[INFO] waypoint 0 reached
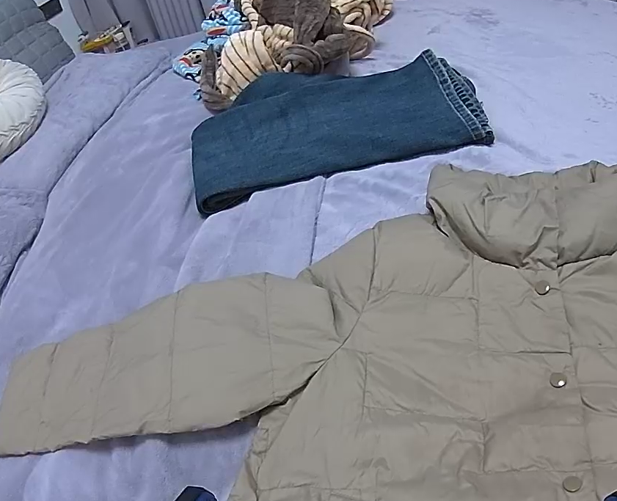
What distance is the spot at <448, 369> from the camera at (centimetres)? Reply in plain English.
It's roughly 36.7 cm from the lens.
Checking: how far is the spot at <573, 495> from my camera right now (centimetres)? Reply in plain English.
The camera is 24.8 cm from the spot at <573, 495>.
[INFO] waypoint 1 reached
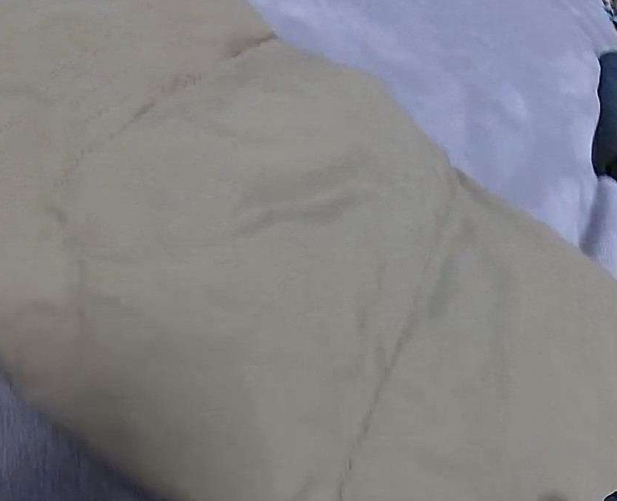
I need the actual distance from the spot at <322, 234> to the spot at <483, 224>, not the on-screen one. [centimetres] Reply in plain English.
~6.1 cm
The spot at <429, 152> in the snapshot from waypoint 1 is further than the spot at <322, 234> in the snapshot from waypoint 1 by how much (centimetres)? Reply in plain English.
Roughly 3.7 cm.
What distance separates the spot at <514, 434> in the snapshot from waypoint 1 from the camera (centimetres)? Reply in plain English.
Close to 10.0 cm.
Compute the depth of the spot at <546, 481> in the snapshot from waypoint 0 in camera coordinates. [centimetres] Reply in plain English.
Around 26.3 cm.
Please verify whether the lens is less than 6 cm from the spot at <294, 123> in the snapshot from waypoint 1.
Nope.
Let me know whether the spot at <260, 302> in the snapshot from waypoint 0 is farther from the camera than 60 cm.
Nope.
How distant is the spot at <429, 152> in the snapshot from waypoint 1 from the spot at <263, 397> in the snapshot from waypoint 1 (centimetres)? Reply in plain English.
Roughly 10.0 cm.
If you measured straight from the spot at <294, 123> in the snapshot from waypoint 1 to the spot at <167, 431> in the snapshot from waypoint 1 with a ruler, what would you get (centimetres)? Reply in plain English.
I'd say 8.4 cm.
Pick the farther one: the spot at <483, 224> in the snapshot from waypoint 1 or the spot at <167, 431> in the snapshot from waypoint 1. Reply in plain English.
Looks like the spot at <483, 224> in the snapshot from waypoint 1.
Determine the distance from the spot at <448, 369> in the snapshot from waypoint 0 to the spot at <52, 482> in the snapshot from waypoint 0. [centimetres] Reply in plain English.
~42.4 cm
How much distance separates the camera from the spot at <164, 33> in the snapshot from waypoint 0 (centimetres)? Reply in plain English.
Looks like 182.2 cm.
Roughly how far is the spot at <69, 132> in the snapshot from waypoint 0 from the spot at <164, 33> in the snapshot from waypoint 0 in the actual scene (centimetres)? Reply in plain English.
That's roughly 106.4 cm.
